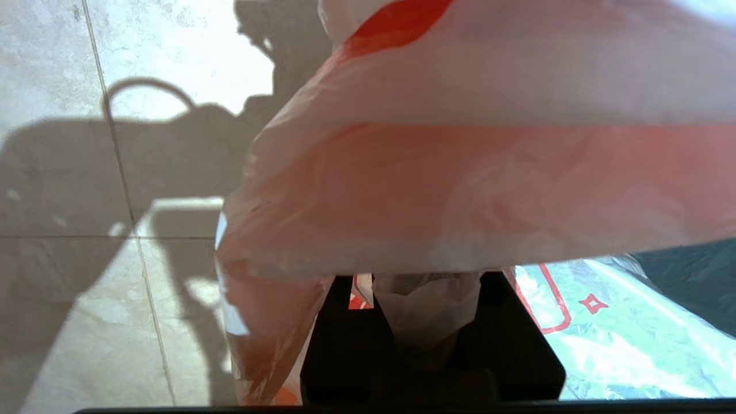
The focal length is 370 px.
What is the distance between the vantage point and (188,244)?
0.371 metres

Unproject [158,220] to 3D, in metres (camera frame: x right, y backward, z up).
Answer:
(-0.202, -0.358, -0.010)

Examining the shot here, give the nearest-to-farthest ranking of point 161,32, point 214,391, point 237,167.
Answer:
1. point 161,32
2. point 237,167
3. point 214,391

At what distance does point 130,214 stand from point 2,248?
0.425ft

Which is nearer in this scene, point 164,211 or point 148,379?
point 164,211

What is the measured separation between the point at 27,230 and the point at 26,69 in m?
0.151

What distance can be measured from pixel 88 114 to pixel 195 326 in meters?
0.237

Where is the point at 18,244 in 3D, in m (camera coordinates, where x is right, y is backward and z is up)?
(-0.336, -0.356, -0.033)

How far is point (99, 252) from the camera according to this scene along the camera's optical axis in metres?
0.366

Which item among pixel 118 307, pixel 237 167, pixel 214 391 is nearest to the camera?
pixel 237 167

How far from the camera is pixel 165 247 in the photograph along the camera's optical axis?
0.370m

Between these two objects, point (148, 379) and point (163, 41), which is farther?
point (148, 379)

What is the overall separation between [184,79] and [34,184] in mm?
173

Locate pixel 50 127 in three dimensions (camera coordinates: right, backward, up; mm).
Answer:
(-272, -316, 71)

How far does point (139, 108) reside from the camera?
317 mm

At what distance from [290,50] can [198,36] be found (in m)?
0.074

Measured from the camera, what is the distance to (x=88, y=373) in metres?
0.426

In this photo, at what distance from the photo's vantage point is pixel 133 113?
12.50 inches

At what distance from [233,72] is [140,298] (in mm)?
257

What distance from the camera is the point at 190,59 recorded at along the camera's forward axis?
305 millimetres

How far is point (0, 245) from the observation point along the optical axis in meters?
0.354

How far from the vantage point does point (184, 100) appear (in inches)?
12.49

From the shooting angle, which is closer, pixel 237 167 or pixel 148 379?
pixel 237 167
